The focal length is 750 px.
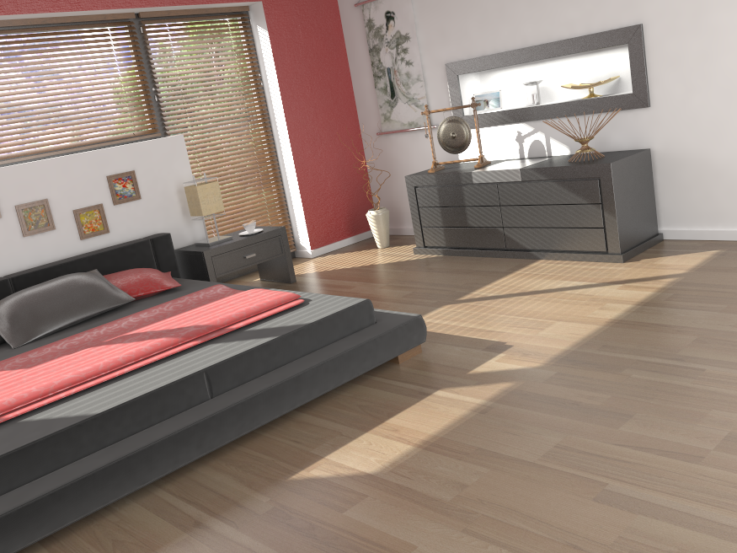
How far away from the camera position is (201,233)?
5.49 meters

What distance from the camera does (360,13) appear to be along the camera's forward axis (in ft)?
20.4

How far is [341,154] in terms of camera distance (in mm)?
6495

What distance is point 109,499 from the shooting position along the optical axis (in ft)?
8.37

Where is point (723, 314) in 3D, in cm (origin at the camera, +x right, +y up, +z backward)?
(161, -17, -338)

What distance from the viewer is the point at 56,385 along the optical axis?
9.61ft

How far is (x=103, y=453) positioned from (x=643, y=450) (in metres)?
1.82

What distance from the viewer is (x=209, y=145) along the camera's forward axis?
5.80m

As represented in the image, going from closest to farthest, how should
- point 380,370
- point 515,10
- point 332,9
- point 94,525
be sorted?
point 94,525 < point 380,370 < point 515,10 < point 332,9

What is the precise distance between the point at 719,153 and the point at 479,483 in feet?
10.1

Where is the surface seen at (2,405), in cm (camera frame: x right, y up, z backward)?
(-136, -48, -280)

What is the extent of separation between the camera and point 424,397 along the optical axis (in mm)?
3077

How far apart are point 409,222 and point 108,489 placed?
14.2 feet

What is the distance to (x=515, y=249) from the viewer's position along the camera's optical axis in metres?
5.09

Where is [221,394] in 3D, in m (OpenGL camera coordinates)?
(-0.58, -0.47, -2.99)

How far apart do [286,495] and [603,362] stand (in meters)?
1.42

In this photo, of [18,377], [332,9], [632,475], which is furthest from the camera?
[332,9]

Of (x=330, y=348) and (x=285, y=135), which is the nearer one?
(x=330, y=348)

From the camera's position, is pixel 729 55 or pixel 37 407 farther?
pixel 729 55

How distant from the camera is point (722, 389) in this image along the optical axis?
8.76 ft

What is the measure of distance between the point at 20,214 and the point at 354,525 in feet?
11.0

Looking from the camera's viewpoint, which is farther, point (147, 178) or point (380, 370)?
point (147, 178)

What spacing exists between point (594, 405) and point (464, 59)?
3.55 metres
